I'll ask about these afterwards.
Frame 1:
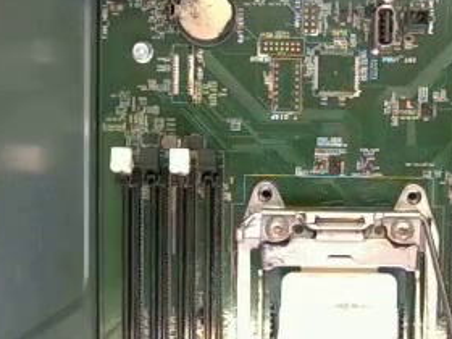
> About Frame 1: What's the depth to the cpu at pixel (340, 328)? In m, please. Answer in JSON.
{"result_m": 0.233}
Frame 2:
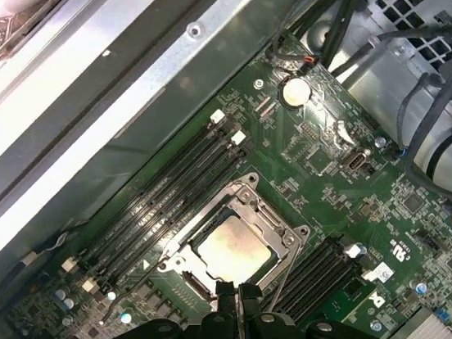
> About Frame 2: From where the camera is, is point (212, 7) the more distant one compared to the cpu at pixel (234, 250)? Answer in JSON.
{"result": false}
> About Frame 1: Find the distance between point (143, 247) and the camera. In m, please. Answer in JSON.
{"result_m": 0.249}
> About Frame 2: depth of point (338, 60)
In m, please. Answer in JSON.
{"result_m": 0.260}
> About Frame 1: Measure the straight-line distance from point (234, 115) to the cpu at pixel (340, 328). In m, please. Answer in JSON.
{"result_m": 0.089}
